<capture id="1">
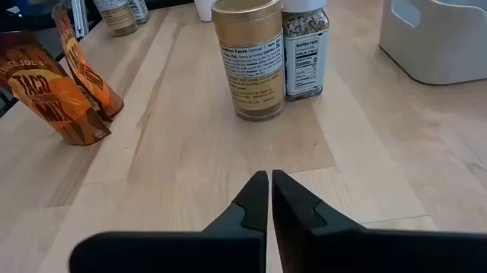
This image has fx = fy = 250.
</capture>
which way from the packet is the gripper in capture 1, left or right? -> Right.
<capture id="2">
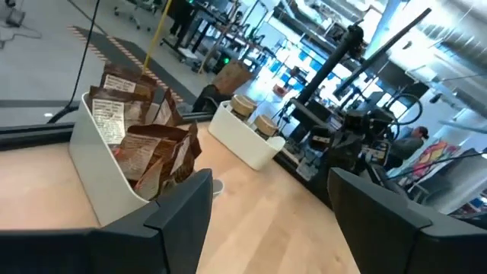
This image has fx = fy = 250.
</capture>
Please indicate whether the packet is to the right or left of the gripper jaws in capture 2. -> Left.
